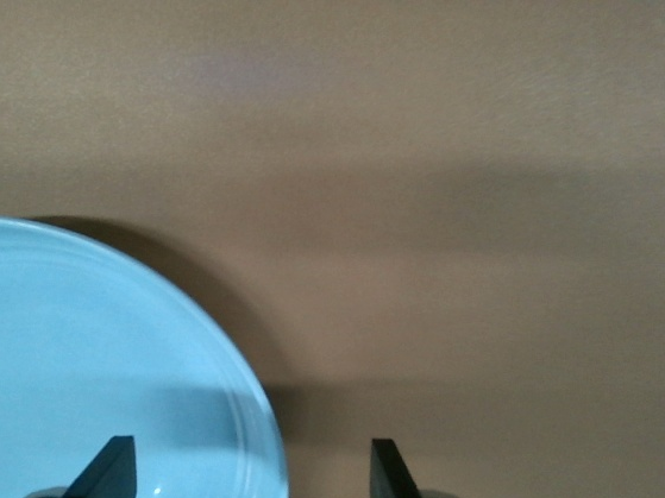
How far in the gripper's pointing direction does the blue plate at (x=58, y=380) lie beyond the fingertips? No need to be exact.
Close to 0.02 m.
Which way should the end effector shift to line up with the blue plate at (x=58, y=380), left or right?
Hmm, left.
